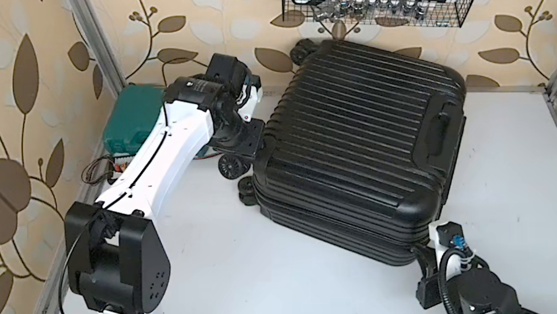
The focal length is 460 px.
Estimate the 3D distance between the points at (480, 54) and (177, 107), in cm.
86.9
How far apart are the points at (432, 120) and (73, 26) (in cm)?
85.2
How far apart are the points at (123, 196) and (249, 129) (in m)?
0.324
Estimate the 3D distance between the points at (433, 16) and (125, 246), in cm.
69.8
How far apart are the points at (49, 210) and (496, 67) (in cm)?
113.7
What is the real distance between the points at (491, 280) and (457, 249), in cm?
6.8
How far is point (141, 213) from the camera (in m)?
0.488
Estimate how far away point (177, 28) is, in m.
1.129
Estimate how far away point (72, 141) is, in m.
1.028
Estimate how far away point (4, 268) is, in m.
0.819
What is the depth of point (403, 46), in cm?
116.4
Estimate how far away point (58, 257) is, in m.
0.990
